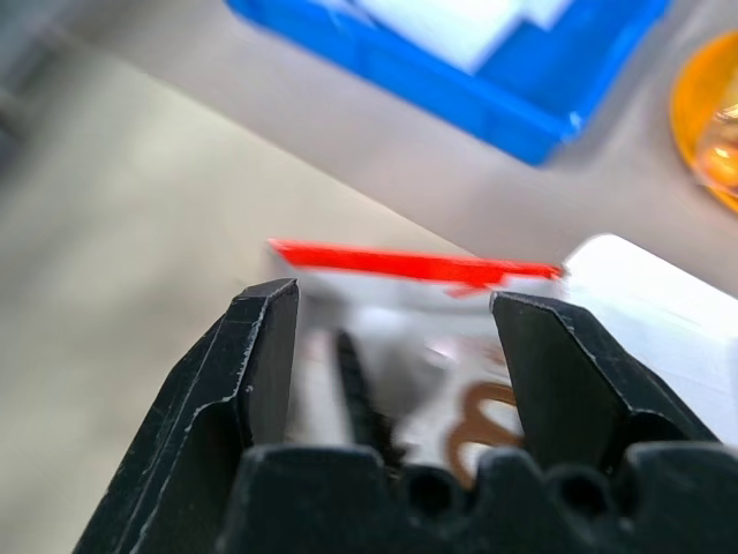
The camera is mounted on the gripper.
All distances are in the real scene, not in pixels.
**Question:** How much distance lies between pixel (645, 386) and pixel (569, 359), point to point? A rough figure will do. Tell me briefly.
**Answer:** I get 0.01 m.

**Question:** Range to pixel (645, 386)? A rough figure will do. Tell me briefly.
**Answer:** Estimated at 0.06 m.

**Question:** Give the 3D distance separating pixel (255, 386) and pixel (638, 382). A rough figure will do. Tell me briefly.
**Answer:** 0.05 m or so.

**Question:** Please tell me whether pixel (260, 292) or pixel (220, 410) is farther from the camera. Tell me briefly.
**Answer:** Pixel (260, 292), I'd say.

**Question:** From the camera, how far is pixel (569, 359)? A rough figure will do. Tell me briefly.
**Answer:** Somewhere near 0.07 m.

